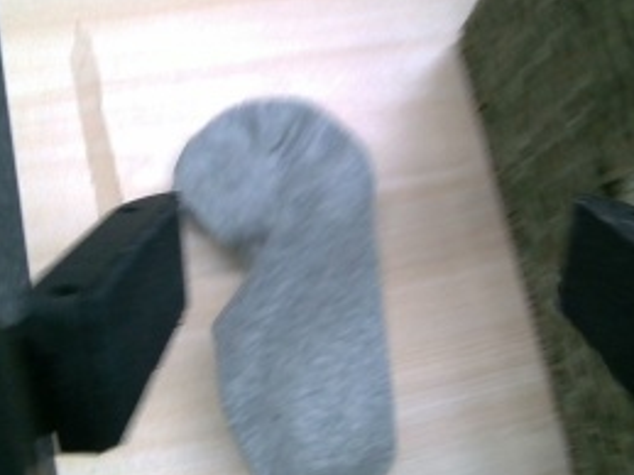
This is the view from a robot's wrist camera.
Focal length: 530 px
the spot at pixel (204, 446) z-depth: 0.192 m
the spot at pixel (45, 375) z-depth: 0.071 m
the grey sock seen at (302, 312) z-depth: 0.198 m
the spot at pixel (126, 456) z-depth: 0.190 m
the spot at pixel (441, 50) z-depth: 0.226 m
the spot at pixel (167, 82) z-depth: 0.216 m
